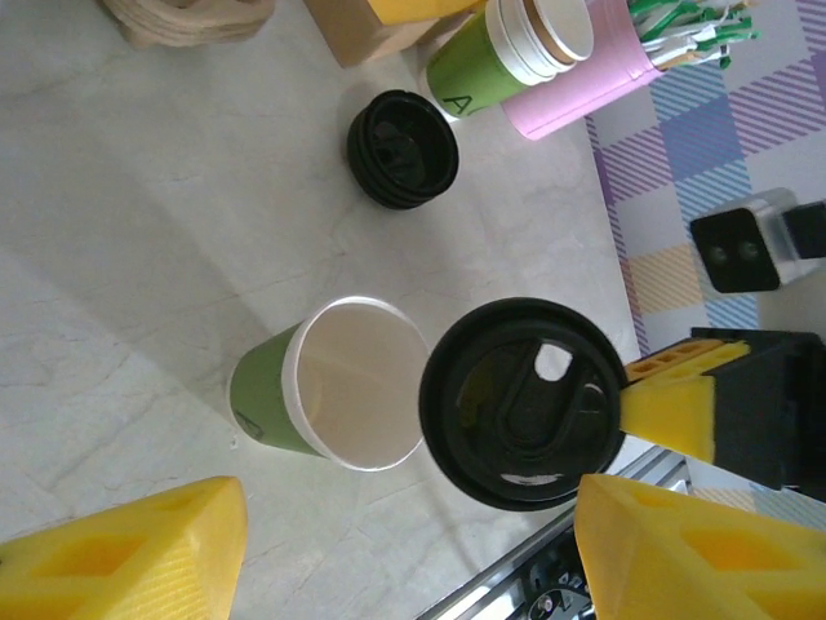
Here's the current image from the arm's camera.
**Question:** If someone pokes the right side of the black lid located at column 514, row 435 from the camera's perspective, does it slide closer or farther with respect to the cup?
Options: closer | farther
**Answer:** closer

**Question:** After releasing the cup, which way in the camera image should the wrist move to get to the black lid, right or left?
Options: left | right
**Answer:** right

